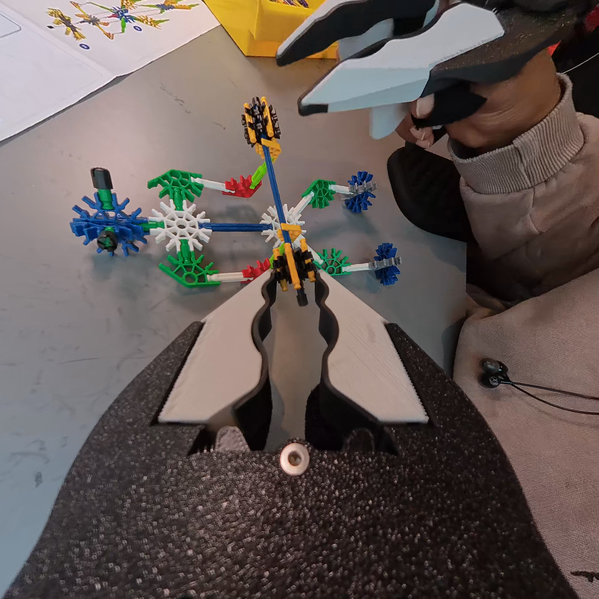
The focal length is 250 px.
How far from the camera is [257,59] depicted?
0.297 metres

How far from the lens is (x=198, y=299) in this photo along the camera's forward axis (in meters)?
0.174

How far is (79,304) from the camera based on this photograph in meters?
0.146

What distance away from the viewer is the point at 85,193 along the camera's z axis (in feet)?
0.556

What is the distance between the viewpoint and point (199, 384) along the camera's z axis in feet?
0.236

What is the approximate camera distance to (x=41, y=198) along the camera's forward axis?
0.518 feet

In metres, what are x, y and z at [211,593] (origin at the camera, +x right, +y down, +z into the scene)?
(-0.013, 0.043, 0.037)

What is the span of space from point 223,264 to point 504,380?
23.1 centimetres

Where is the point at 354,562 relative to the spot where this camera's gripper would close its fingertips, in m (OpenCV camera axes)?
(0.009, 0.056, -0.113)

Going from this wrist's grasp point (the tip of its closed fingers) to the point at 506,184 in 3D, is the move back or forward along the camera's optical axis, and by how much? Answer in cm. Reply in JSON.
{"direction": "forward", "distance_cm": 7.7}

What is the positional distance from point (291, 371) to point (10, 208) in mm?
199

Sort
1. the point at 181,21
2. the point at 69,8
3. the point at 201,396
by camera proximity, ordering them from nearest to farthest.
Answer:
the point at 201,396
the point at 69,8
the point at 181,21

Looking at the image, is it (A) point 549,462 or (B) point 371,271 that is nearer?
(A) point 549,462

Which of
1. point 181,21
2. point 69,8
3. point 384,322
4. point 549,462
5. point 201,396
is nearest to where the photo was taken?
point 201,396

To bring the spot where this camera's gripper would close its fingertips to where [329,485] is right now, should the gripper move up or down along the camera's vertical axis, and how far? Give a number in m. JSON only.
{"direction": "down", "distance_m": 0.050}

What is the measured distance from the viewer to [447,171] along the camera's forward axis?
0.335 metres

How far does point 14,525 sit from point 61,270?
0.123 metres

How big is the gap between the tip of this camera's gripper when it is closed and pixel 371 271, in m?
0.118

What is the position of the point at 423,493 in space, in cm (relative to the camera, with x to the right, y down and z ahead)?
(2.3, 3.6, 4.7)

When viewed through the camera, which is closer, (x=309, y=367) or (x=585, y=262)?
(x=309, y=367)

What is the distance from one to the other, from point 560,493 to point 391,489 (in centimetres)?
18.5

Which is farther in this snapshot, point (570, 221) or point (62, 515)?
point (570, 221)

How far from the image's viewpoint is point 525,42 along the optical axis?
122mm

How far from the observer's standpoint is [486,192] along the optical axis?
0.249 meters

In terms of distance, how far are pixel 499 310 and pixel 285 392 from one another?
0.259 m

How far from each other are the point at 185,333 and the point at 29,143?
0.644 ft

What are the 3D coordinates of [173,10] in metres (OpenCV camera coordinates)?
(-0.135, -0.310, 0.269)
